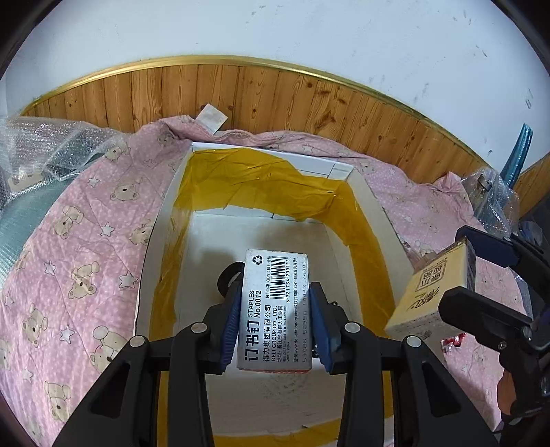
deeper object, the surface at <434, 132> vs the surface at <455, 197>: the surface at <455, 197>
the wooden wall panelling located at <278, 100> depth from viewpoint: 42.6 cm
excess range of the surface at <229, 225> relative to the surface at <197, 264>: 5.6 cm
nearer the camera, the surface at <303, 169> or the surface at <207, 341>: the surface at <207, 341>
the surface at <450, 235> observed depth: 45.1 cm
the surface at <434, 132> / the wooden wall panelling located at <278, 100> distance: 49.2 cm
